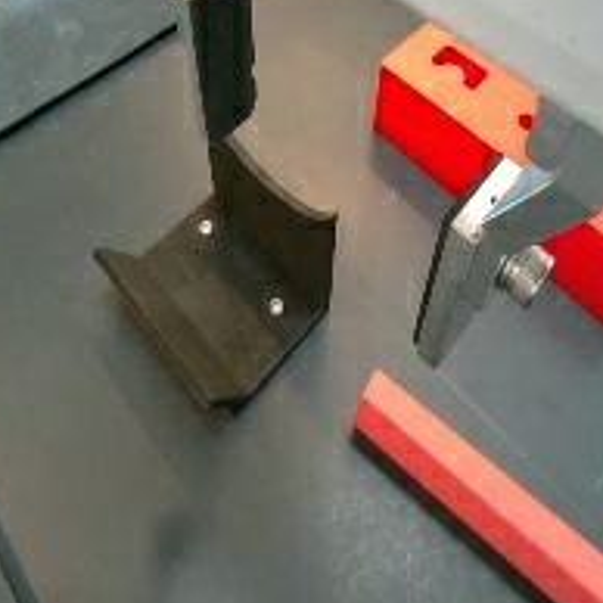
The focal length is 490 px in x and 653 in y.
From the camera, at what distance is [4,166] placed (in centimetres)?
40.2

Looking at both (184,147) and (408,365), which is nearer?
(408,365)

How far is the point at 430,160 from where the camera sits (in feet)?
1.302

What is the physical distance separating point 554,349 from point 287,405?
186 mm

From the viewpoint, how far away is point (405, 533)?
0.912 ft

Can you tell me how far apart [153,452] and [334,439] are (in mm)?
111

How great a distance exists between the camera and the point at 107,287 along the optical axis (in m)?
0.350

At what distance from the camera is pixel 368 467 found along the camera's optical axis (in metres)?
0.295

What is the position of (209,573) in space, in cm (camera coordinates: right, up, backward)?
(-5.1, -11.3, -26.7)

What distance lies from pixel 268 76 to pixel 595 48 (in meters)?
0.426

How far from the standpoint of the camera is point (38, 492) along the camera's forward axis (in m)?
0.284

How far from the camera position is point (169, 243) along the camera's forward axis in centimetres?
36.0

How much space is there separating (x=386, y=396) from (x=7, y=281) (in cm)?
27.8

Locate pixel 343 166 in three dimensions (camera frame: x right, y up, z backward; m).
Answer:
(0.035, 0.085, -0.408)

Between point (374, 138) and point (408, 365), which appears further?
point (374, 138)

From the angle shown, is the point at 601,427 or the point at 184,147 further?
the point at 184,147

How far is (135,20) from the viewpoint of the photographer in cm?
46.4

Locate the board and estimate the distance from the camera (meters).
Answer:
(424,104), 0.376 meters
